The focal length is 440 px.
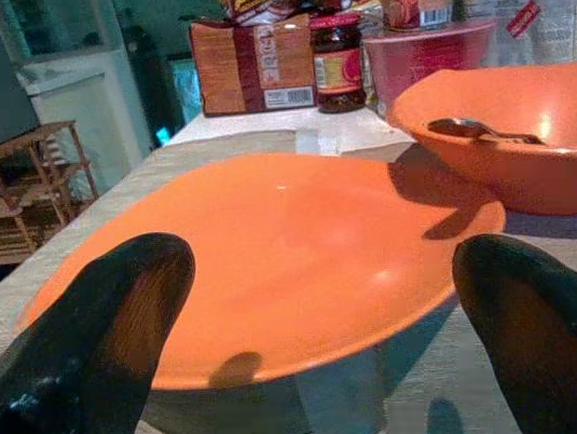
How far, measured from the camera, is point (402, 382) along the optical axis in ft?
0.647

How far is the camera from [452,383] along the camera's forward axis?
0.195 metres

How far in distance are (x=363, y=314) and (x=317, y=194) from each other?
0.123 metres

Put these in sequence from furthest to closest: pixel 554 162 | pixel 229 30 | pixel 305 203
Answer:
pixel 229 30
pixel 305 203
pixel 554 162

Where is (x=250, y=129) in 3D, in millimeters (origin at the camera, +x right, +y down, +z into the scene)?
(-45, -104, 518)

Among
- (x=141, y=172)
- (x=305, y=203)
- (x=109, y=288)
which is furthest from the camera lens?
(x=141, y=172)

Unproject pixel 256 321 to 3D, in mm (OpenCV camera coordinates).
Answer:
(-13, 43, 181)

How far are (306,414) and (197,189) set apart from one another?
0.169 meters

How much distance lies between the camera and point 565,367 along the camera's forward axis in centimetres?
6.6

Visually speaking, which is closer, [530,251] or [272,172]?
[530,251]

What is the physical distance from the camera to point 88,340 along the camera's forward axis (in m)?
0.062

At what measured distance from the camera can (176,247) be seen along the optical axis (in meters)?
0.094

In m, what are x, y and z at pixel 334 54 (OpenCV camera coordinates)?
(0.052, -0.183, 0.491)

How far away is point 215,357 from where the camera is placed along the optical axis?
16.1 centimetres

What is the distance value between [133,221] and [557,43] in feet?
1.415

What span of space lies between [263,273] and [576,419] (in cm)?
16.2

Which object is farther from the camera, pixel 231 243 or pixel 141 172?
pixel 141 172

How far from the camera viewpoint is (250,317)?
0.602 feet

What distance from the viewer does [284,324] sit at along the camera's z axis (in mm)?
174

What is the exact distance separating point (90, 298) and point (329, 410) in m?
0.175

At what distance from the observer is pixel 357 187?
27.6 centimetres

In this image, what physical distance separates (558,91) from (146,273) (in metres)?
0.319

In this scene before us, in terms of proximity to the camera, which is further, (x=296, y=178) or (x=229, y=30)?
(x=229, y=30)
